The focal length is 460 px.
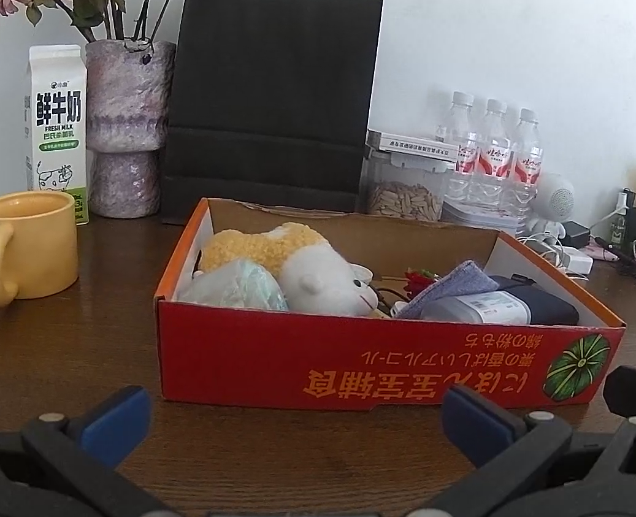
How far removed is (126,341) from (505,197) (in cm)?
60.9

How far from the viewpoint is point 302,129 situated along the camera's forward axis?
56.7 cm

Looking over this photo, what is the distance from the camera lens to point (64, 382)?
25.9 centimetres

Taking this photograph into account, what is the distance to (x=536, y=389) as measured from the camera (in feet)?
0.962

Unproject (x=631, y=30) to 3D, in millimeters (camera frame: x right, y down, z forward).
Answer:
(619, -451, 660)

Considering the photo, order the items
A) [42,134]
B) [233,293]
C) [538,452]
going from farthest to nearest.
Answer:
[42,134] > [233,293] > [538,452]

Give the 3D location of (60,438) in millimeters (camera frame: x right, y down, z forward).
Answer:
(-52, 37, 78)

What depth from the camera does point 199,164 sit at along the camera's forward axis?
0.571m

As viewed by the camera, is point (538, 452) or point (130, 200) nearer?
point (538, 452)

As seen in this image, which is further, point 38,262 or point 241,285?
point 38,262

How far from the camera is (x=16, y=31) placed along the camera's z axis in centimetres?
55.6

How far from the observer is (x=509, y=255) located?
0.466 metres

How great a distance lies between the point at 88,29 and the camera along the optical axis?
48.6 cm

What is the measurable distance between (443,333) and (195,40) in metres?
0.468

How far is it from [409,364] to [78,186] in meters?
0.468

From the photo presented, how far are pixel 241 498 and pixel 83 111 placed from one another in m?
0.489

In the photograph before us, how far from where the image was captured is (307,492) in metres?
0.214

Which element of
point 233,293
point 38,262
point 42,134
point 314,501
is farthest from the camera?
point 42,134

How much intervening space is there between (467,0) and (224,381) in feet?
2.233

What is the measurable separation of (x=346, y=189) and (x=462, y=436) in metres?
0.498

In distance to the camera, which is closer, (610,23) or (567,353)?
(567,353)

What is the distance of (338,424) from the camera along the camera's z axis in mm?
268

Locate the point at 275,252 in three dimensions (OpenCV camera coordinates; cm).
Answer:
(-3.2, -0.5, 33.7)
